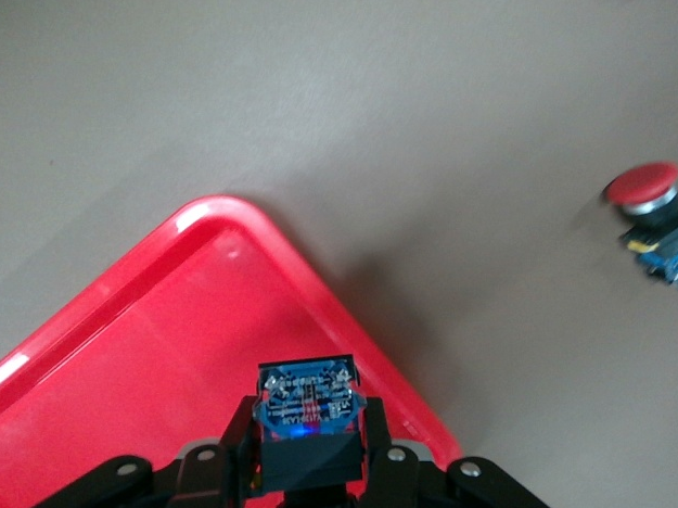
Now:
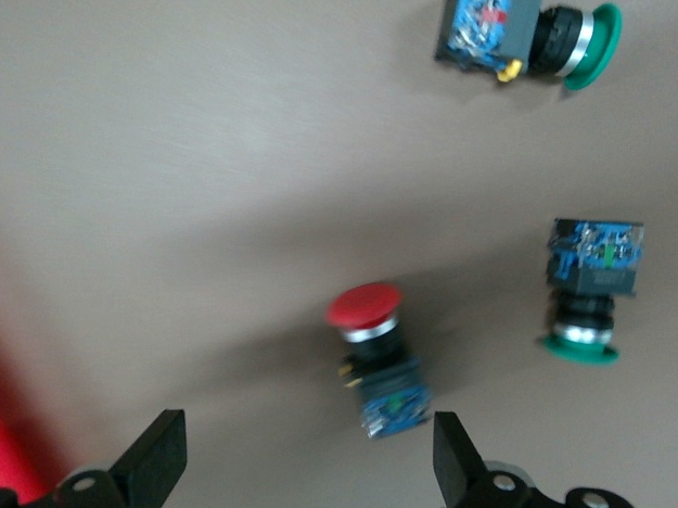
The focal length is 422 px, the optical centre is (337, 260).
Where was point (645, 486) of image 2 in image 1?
out of view
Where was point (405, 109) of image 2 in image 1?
[627, 13]
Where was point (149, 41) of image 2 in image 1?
[417, 32]
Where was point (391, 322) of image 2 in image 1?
[672, 192]
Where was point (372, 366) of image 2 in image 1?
[665, 230]
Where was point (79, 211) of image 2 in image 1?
[393, 184]
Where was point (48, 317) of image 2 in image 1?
[386, 276]
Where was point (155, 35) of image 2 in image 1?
[421, 26]
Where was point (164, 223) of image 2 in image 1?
[458, 172]
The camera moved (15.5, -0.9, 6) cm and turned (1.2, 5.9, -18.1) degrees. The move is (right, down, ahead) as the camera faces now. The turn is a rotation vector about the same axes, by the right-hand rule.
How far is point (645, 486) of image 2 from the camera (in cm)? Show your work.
Same point in image 1: out of view, so can't triangulate
Depth by eye ≈ 28.4 cm
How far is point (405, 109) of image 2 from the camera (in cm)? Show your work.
Same point in image 1: (627, 13)
Lens distortion: small
Without the rotation = (627, 13) rotated by (-1.2, -5.9, 18.1) degrees = (620, 128)
Disparity in x = 620 - 405 = 215 px
Pixels from centre = 620 - 337 = 283 px
Depth = (focal length × move right - pixels from centre × move ahead) / disparity = (422 × 15.5 - 283 × 6) / 215 = (6541 - 1698) / 215 = 4843 / 215 = 22.5 cm
